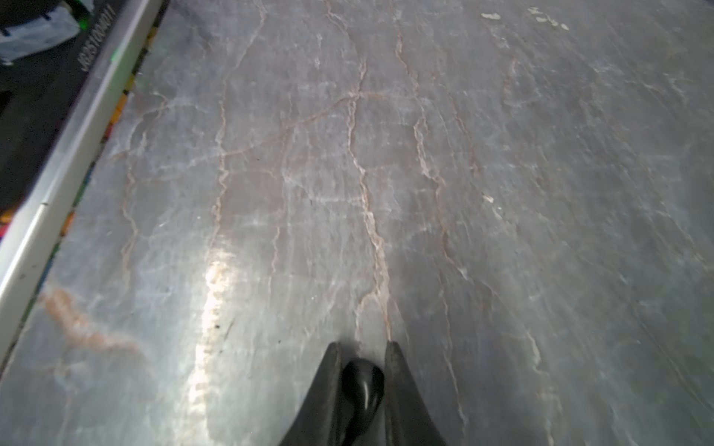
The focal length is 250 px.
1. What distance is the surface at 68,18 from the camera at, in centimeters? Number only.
11.9
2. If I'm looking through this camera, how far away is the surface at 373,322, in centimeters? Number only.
10.6
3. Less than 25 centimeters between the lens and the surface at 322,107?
yes
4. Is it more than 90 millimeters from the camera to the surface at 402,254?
yes
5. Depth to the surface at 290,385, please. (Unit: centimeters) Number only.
9.3
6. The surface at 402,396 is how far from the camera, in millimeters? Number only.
67
